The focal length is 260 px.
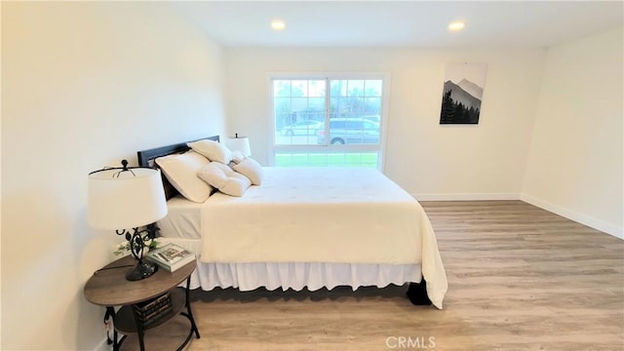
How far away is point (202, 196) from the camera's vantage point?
1.96m

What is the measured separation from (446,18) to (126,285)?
3.40 m

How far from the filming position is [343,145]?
13.9 feet

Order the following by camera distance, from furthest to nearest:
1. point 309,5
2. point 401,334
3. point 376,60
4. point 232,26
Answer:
point 376,60 > point 232,26 > point 309,5 > point 401,334

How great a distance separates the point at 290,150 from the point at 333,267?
8.61ft

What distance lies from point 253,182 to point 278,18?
5.54ft

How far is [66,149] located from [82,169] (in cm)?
13

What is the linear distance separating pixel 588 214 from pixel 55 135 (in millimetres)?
5276

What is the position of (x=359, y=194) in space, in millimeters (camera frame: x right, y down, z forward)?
(380, 153, 2123)

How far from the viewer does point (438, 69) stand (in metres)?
3.93

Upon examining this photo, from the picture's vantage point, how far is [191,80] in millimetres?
2760

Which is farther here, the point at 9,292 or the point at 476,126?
the point at 476,126

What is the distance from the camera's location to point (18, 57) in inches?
41.8

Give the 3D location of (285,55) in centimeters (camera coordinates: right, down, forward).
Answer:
(-39, -177, 389)

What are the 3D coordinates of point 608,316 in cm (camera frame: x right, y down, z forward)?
(209, 99, 186)

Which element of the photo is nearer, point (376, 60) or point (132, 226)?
point (132, 226)

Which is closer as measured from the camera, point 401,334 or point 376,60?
point 401,334

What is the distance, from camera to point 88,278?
1.43m

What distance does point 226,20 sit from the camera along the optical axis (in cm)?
274

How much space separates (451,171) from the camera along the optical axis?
4266 mm

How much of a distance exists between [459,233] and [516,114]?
2356 mm

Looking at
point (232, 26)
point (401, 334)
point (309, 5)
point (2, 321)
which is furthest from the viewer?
point (232, 26)

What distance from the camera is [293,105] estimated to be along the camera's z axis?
4.13 m
